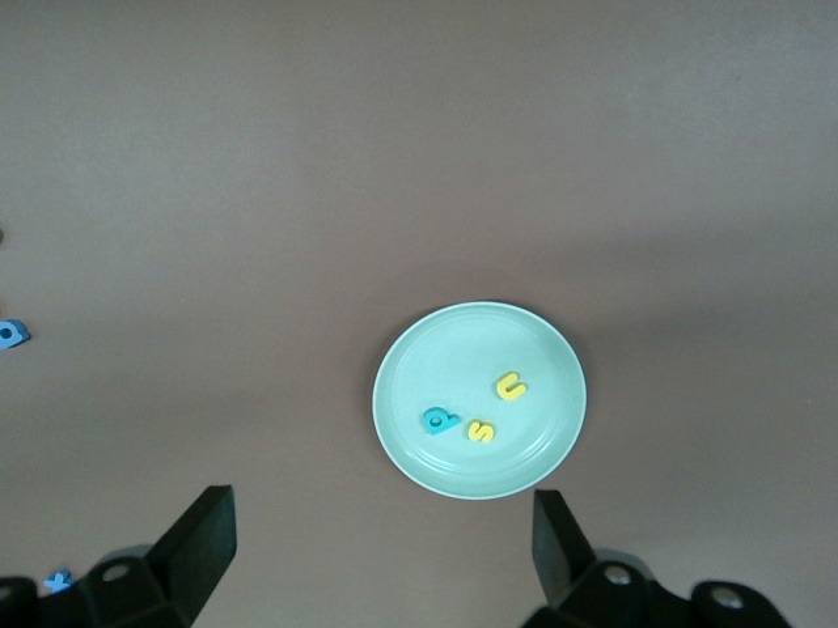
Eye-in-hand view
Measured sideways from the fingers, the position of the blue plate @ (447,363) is 3.7 centimeters to the right.
